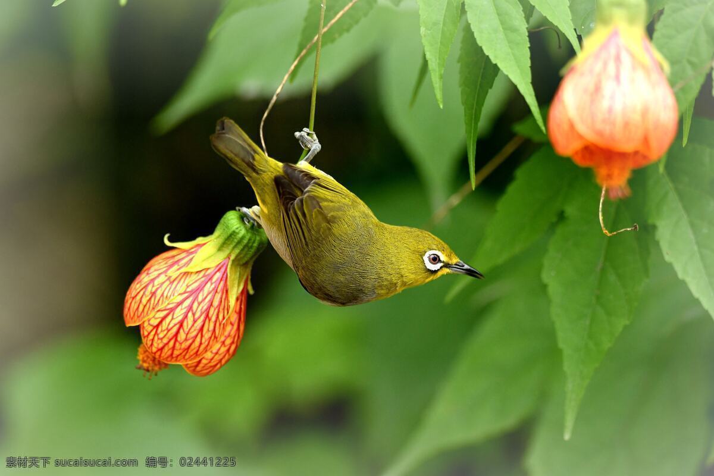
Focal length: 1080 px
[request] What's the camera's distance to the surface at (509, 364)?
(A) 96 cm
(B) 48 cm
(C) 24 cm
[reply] B
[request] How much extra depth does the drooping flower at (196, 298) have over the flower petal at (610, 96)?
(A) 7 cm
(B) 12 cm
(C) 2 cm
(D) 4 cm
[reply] A
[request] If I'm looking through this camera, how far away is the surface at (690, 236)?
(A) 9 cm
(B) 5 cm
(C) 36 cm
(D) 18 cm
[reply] C
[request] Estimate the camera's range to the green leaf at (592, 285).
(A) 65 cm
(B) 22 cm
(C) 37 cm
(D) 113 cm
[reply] C
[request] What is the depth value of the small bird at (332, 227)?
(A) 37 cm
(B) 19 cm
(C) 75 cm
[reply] A
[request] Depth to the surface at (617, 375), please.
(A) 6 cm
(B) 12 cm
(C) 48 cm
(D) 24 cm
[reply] C
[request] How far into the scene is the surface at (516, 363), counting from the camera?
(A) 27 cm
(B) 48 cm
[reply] B
